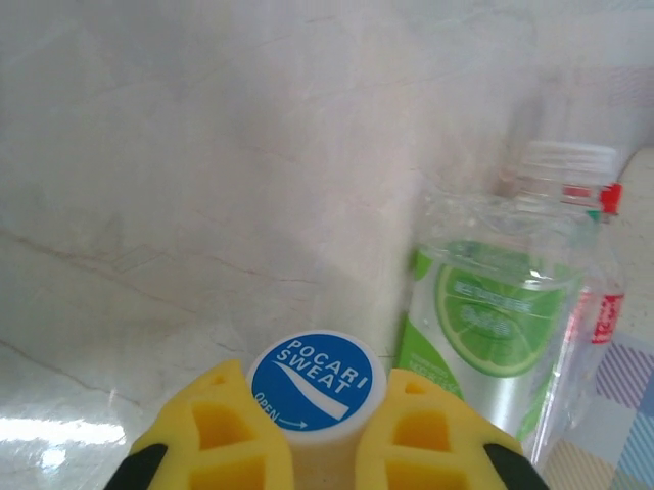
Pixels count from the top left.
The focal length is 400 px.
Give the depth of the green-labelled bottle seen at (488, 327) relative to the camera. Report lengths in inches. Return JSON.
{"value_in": 5.6}

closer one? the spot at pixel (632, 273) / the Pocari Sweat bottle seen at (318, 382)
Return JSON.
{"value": "Pocari Sweat bottle seen at (318, 382)"}

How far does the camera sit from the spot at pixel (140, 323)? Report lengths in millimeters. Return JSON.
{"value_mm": 97}

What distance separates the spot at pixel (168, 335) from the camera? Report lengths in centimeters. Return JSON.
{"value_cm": 10.3}

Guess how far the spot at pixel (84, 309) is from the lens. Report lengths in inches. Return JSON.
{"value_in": 3.4}

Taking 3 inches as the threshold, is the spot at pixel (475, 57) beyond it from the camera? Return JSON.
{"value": true}

